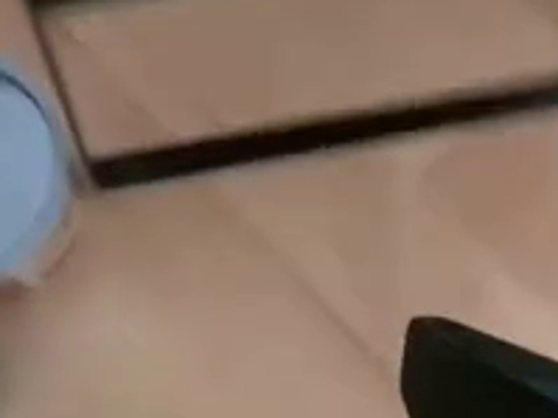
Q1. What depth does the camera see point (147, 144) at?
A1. 29.2 centimetres

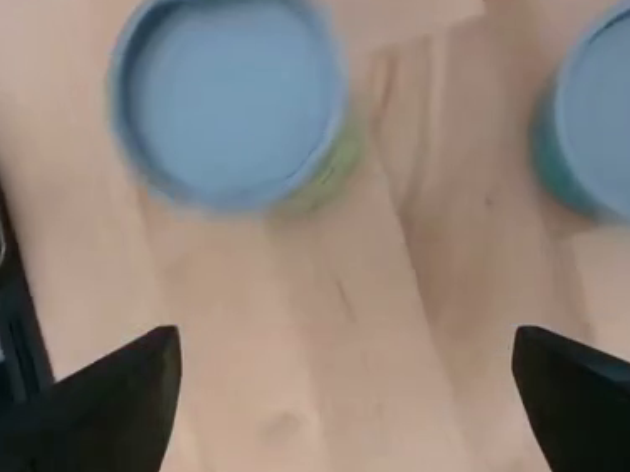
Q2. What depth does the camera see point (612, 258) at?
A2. 17.7 centimetres

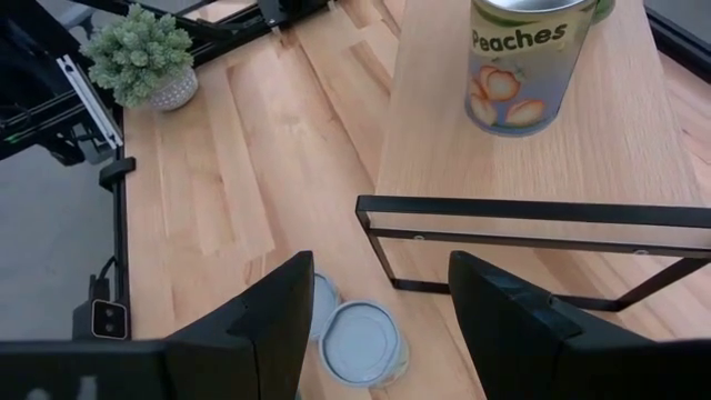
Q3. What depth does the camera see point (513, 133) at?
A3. 25.7 centimetres

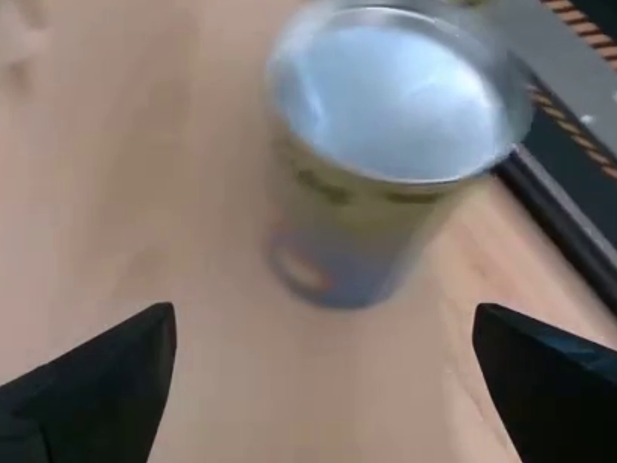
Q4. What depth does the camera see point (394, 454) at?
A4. 18.0 centimetres

